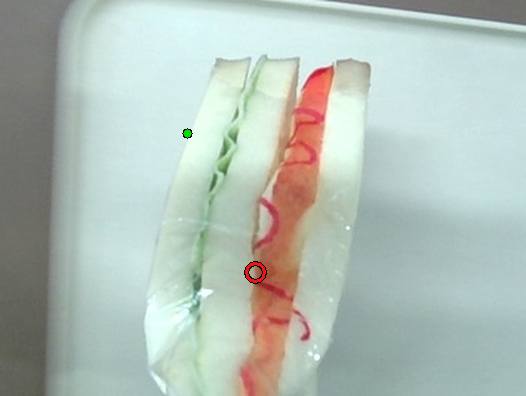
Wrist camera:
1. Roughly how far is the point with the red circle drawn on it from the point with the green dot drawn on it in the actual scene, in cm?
19.0 centimetres.
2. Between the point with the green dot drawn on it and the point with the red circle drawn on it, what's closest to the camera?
The point with the red circle drawn on it.
